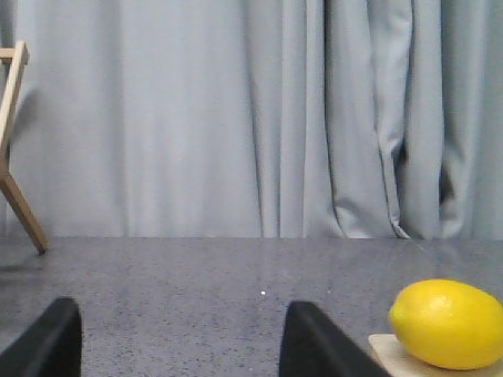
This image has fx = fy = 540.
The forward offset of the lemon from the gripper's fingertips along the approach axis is 22.6 centimeters.
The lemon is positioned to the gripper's right.
